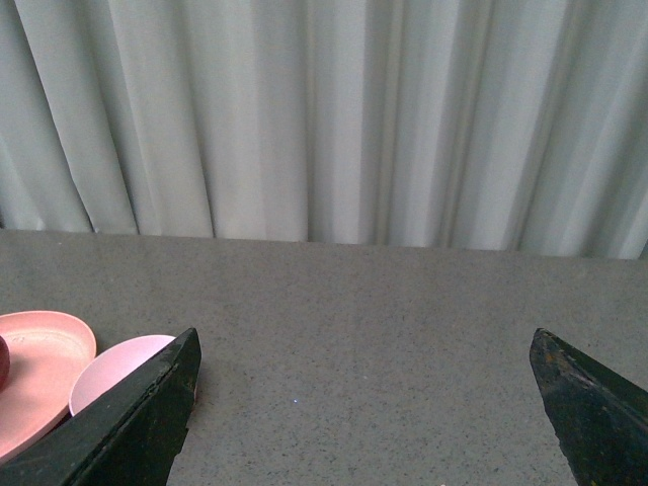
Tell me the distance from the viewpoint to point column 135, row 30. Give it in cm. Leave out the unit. 55.6
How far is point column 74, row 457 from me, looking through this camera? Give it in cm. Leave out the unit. 6.1
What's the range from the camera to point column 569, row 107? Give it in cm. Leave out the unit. 63.1
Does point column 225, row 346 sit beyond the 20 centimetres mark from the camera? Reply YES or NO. YES.
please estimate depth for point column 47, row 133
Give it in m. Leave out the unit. 0.660
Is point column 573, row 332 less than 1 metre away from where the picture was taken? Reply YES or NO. YES.
